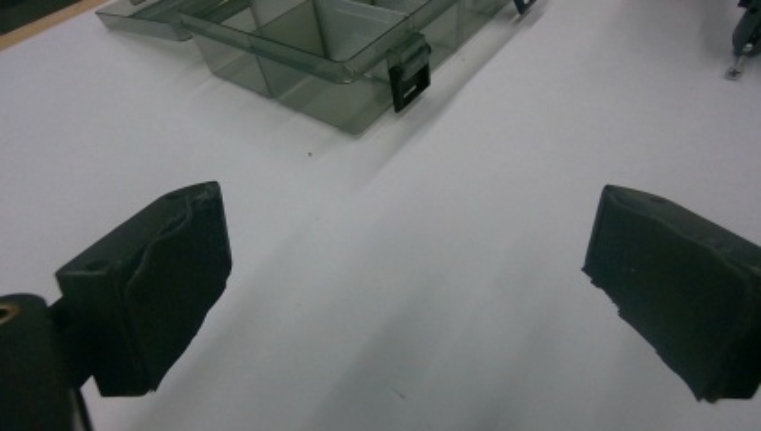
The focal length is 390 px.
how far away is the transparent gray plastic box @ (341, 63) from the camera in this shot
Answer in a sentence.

Looking through the camera, the transparent gray plastic box @ (341, 63) is about 6.4 inches away.

